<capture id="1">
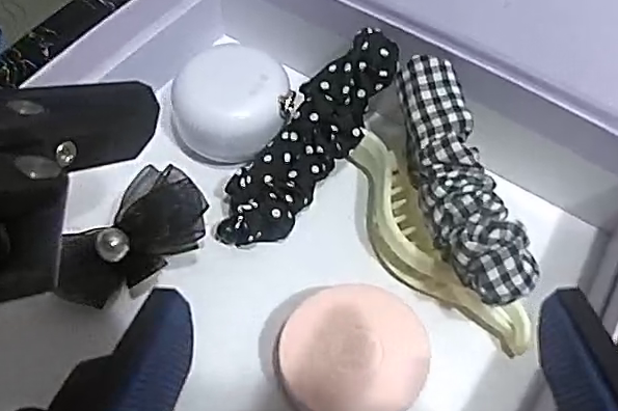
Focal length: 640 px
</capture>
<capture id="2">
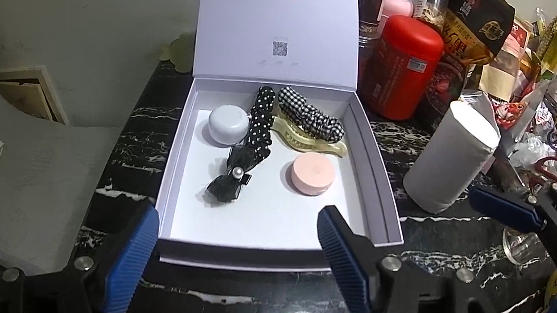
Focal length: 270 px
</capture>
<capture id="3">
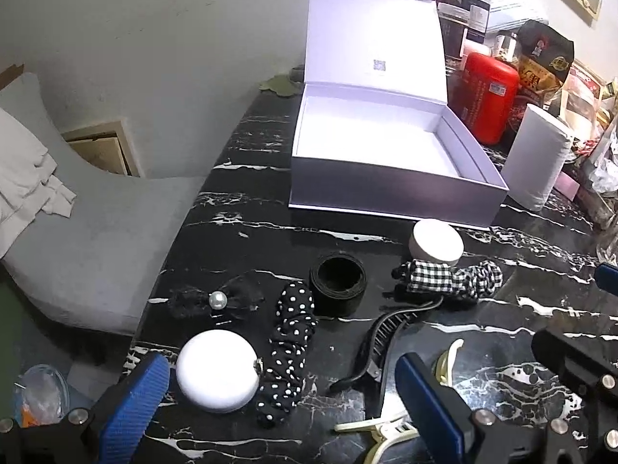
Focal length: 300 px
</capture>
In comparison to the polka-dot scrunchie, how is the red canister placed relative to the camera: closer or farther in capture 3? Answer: farther
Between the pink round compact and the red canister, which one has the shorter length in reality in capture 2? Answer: the pink round compact
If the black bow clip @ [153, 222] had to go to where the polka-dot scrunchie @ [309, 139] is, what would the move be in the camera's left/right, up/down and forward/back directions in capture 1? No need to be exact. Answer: 0.05 metres right, 0.03 metres up, 0.04 metres forward
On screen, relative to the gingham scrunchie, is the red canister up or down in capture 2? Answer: up
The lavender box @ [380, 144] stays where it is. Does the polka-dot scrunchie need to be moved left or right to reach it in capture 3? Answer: right
